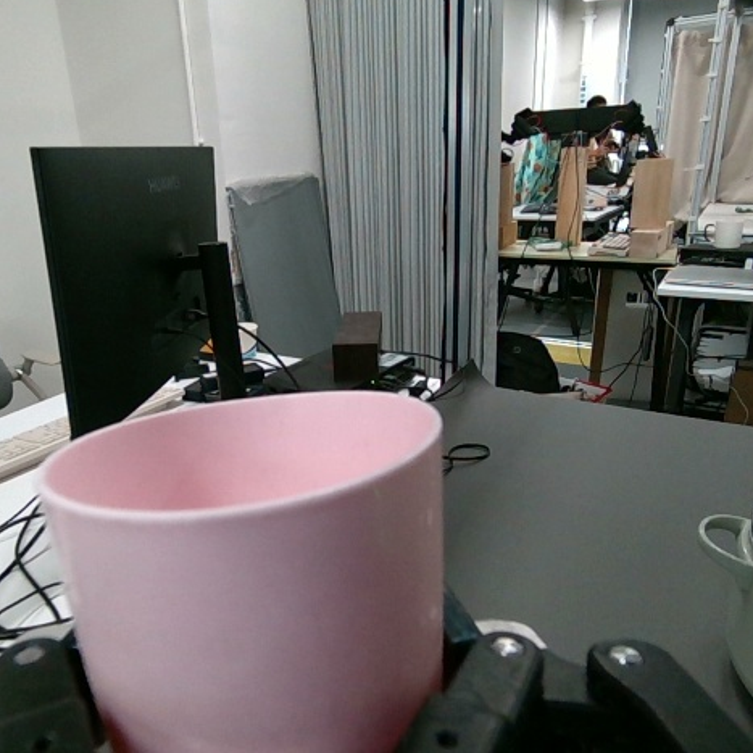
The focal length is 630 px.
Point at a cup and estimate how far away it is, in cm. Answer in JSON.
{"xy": [249, 542], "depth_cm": 8.3}
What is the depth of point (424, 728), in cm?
8.4
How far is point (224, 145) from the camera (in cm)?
211.0
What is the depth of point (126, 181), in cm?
75.6
